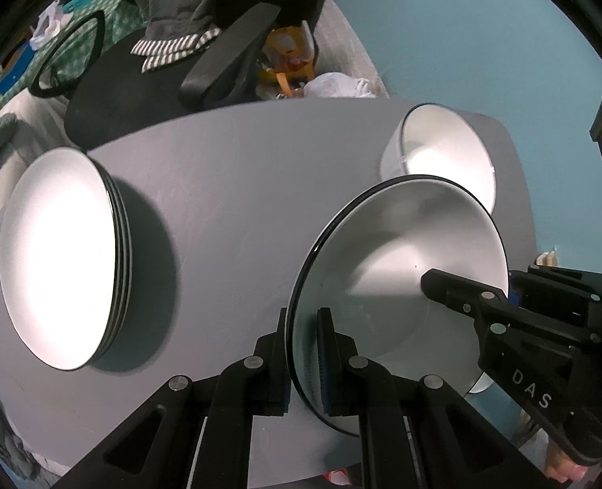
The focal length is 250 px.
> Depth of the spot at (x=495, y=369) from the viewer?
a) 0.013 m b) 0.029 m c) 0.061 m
c) 0.061 m
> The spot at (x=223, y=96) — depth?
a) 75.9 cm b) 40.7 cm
b) 40.7 cm
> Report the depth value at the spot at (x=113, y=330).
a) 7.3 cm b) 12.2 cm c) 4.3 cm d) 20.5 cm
b) 12.2 cm
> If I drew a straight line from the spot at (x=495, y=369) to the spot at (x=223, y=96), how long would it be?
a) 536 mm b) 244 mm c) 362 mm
a) 536 mm
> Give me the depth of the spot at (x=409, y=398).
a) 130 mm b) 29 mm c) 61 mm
c) 61 mm
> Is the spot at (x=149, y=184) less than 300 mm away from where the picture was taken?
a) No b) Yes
b) Yes
